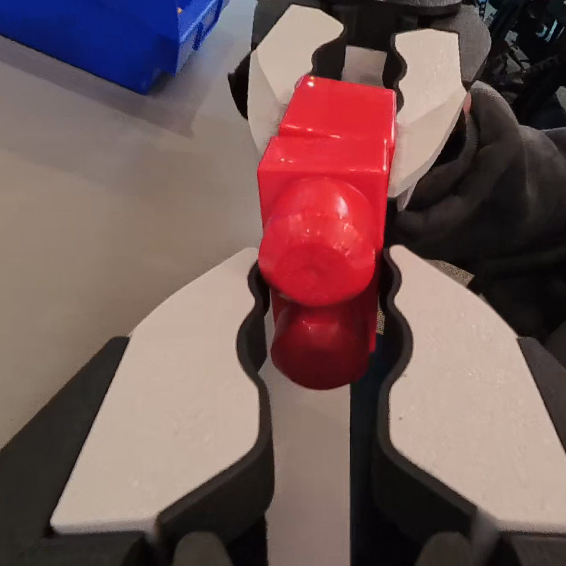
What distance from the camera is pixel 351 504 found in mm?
222

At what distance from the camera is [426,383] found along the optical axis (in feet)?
0.263

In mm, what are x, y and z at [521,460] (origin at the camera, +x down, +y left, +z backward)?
(26, -35, -66)

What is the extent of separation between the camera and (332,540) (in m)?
0.194

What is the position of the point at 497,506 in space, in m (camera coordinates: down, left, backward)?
(0.030, -0.029, -0.060)

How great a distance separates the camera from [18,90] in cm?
32.3

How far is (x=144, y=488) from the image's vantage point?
6.8 cm

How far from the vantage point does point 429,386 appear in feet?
0.261

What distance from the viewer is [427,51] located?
18.1 centimetres

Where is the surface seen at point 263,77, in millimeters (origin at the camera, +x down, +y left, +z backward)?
(-71, 5, -167)

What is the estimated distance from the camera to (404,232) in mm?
354

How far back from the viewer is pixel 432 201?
32.9 centimetres
